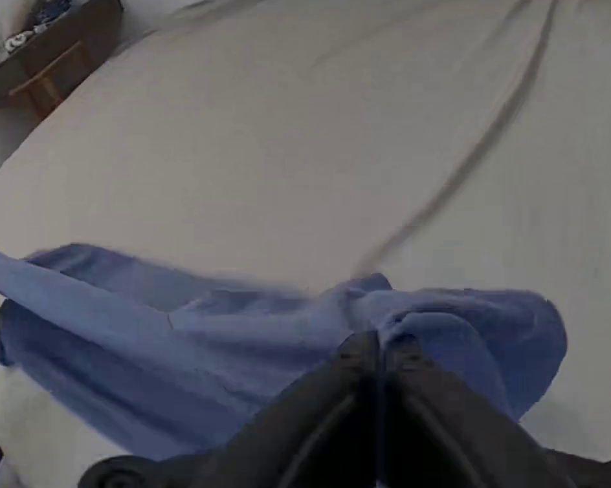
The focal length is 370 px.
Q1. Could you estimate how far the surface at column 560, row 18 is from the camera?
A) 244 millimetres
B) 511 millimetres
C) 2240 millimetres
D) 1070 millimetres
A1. B

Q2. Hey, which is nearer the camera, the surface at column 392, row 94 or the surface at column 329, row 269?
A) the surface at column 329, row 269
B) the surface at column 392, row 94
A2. A

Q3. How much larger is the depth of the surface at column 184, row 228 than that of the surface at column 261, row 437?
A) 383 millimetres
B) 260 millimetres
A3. A

